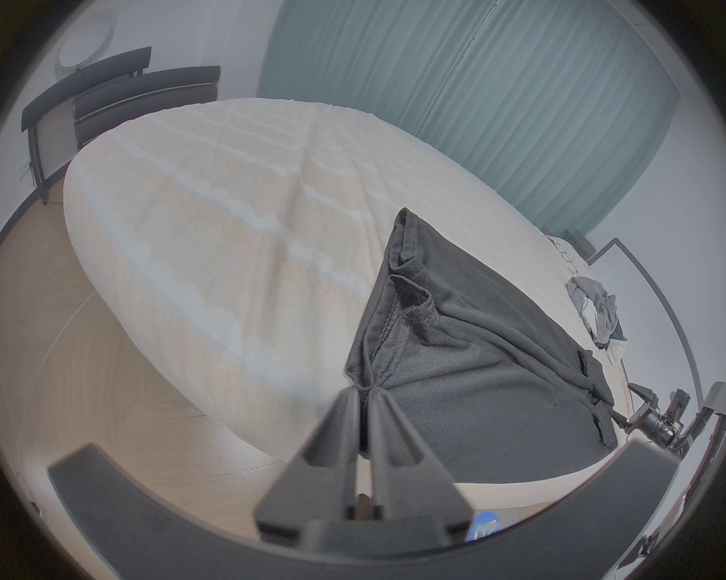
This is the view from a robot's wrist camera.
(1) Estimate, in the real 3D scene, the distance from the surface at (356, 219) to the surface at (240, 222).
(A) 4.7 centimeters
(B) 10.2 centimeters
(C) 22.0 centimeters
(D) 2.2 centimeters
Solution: (B)
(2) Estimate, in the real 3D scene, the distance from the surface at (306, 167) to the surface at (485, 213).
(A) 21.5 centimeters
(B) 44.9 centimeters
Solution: (B)
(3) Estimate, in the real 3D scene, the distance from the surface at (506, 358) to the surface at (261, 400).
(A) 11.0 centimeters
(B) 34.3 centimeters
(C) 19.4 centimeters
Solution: (C)
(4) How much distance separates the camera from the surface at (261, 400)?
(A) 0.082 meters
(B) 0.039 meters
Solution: (A)
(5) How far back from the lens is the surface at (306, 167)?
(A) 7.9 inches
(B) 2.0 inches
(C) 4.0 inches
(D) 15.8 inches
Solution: (A)
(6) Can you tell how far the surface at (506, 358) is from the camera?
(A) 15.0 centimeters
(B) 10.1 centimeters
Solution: (A)
